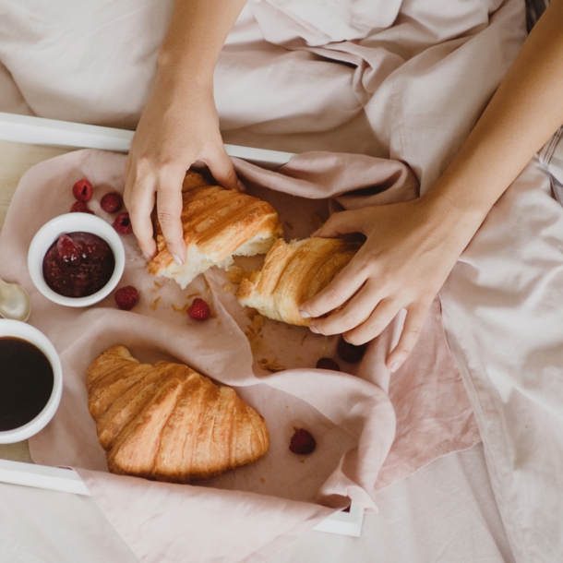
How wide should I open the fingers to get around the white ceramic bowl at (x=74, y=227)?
I'd estimate 75 mm.
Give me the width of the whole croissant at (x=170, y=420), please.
About 87 mm, judging by the image.
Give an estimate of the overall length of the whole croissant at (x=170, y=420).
Looks like 138 mm.
